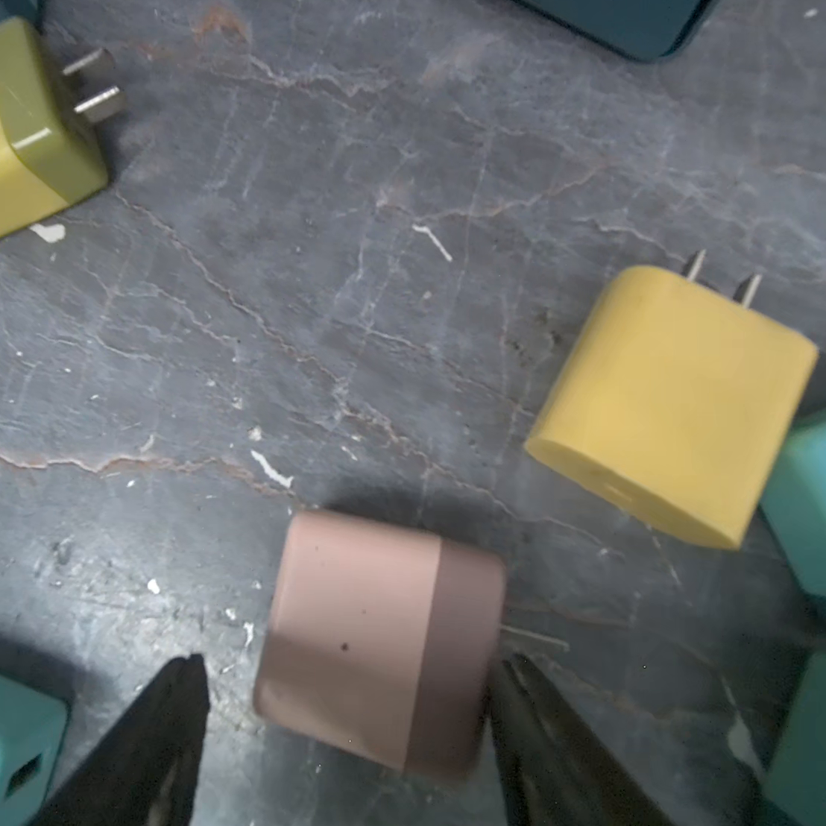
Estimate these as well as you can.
in the cam frame, jaws up or down toward the yellow plug at column 663, row 420
Up

Left or right: which way must the jaws travel to line up with the yellow plug at column 663, row 420?
Right

